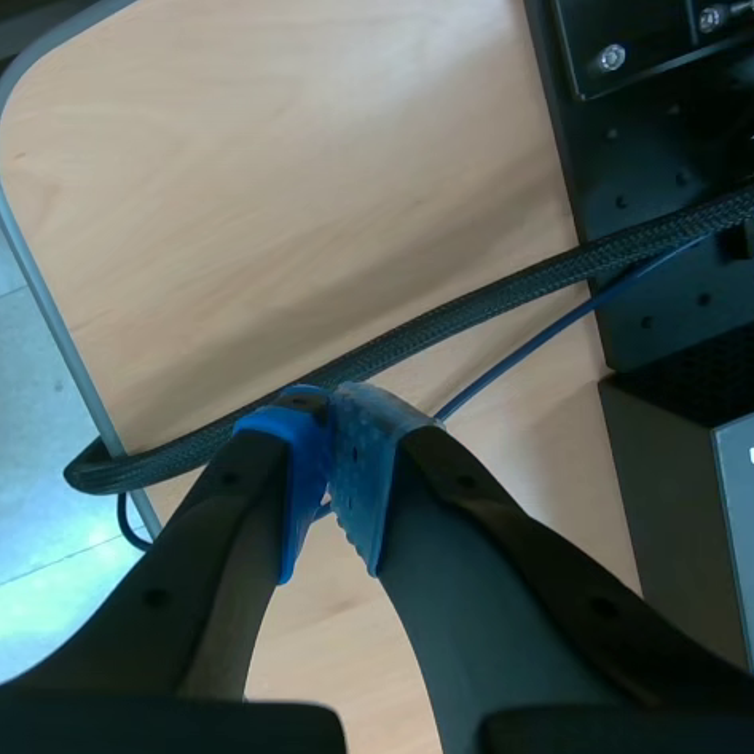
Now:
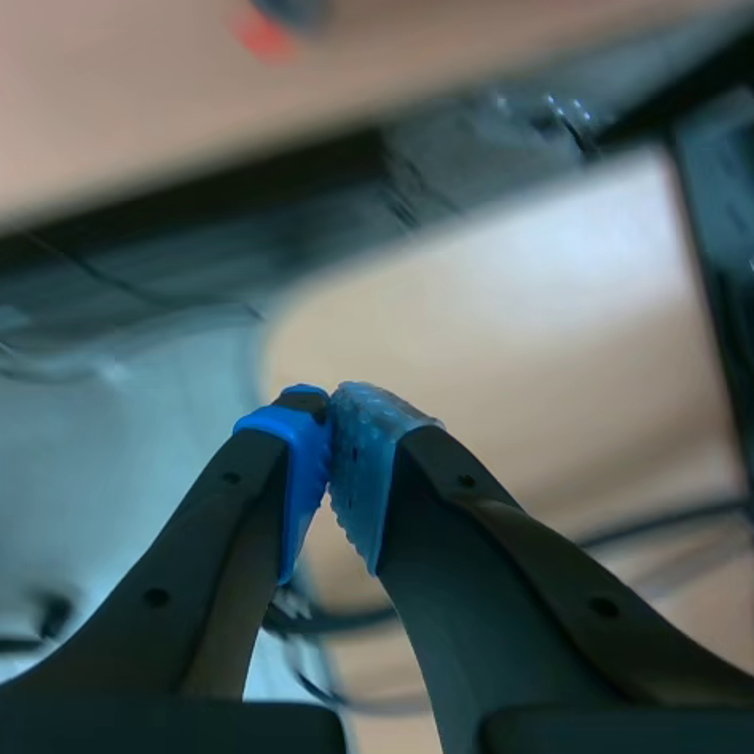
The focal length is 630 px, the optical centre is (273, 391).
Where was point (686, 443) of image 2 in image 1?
[520, 211]
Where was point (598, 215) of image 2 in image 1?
out of view
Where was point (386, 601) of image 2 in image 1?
[203, 439]
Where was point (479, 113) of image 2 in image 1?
out of view
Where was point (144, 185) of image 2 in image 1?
out of view
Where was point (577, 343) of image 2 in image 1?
[388, 99]
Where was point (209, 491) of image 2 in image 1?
on the gripper
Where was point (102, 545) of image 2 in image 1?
out of view
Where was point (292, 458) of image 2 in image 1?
on the gripper
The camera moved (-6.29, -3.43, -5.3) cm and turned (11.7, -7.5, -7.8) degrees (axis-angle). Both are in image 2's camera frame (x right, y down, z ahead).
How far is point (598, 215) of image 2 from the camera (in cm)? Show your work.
Same point in image 1: out of view, so can't triangulate
Depth ≈ 32.7 cm
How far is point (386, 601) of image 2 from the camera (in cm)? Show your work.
Same point in image 1: (203, 439)
Lens distortion: small
Corrected for the turn = (203, 439) rotated by (-11.7, 7.5, 7.8) degrees = (270, 567)
Parallax in x = 270 - 386 = -116 px
Pixels from centre = 270 - 273 = -3 px
Depth = (focal length · move right - pixels from centre · move ahead) / parallax = (630 · (-6.29) - (-3) · (-5.3)) / (-116) = (-3962.7 - 15.9) / (-116) = -3978.6 / (-116) = 34.3 cm
